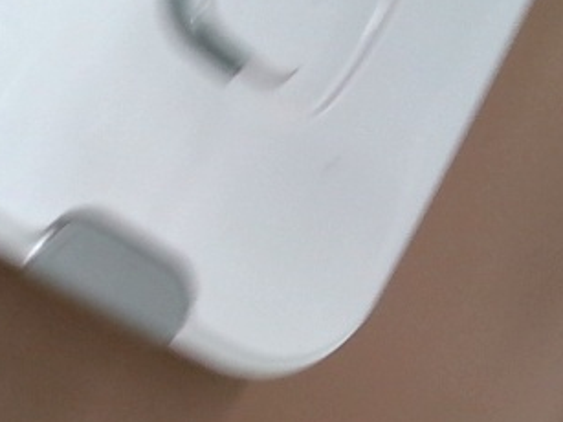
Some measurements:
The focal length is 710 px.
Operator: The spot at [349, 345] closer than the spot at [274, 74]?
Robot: no
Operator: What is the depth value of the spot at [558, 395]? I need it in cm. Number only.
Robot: 62.1
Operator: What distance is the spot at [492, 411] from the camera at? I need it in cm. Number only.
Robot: 58.4
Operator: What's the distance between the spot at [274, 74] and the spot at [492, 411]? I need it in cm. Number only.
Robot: 38.8
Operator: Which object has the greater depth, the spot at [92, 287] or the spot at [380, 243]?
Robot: spot at [380, 243]
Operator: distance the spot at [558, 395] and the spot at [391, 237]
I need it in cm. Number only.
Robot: 36.1
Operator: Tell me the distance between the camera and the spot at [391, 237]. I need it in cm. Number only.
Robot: 35.5
